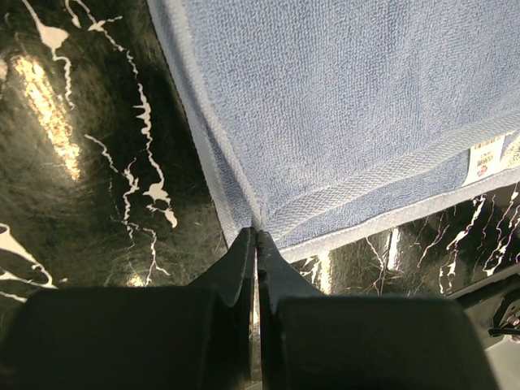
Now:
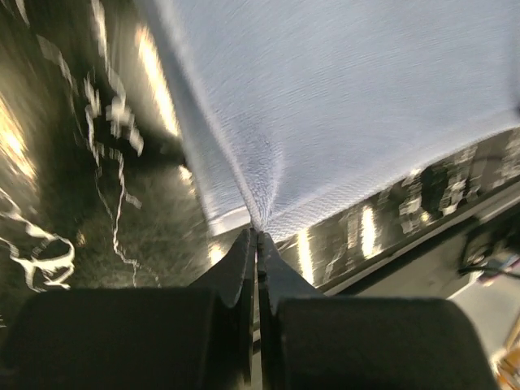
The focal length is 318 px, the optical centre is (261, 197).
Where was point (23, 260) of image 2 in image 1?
hidden
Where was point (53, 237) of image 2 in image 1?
hidden
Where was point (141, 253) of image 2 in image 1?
hidden
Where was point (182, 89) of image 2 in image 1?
[222, 168]
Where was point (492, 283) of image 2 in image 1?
out of view
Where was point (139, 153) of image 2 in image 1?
[172, 228]
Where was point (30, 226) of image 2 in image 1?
hidden
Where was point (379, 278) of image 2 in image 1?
hidden
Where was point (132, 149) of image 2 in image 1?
[165, 225]
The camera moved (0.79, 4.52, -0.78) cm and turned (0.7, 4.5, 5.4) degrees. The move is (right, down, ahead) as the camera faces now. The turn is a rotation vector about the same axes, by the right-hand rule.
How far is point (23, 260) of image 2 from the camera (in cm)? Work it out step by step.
In image 1: hidden, so can't triangulate
Estimated depth ≈ 16.1 cm
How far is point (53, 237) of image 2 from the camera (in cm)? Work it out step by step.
In image 1: hidden, so can't triangulate
Estimated depth ≈ 16.3 cm
